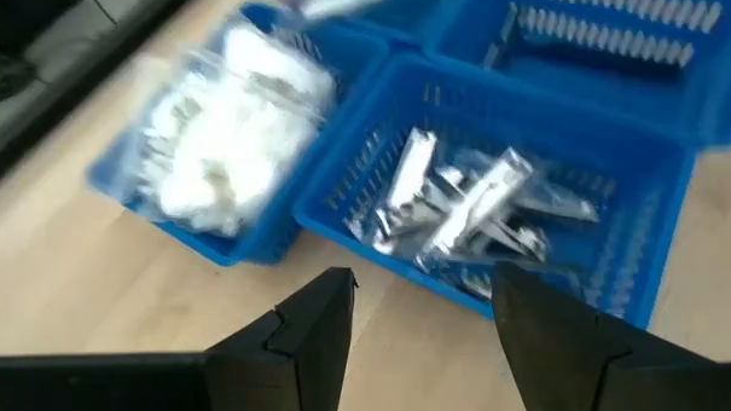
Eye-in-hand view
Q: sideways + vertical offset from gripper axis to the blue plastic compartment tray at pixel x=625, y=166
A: 11.1 centimeters to the right, then 0.7 centimeters up
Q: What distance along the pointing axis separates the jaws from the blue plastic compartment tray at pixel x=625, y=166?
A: 9.5 centimeters
